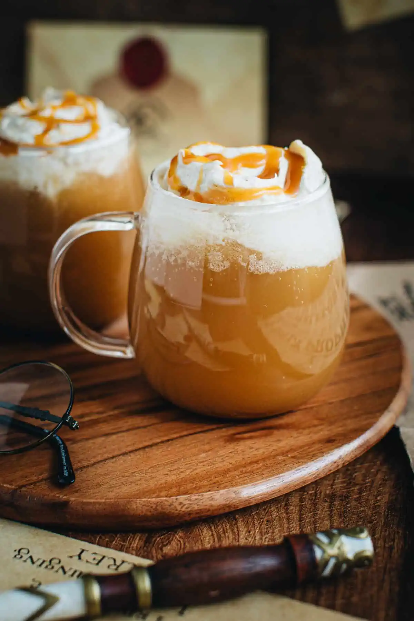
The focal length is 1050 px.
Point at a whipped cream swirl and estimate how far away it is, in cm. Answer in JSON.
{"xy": [243, 173], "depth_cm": 41.6}
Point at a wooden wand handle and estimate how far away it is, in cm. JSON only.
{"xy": [237, 570], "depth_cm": 36.7}
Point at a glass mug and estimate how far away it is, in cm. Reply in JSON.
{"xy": [225, 301], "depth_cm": 41.3}
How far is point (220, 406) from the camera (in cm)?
43.7
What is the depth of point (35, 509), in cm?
40.2
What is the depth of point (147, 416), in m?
0.45
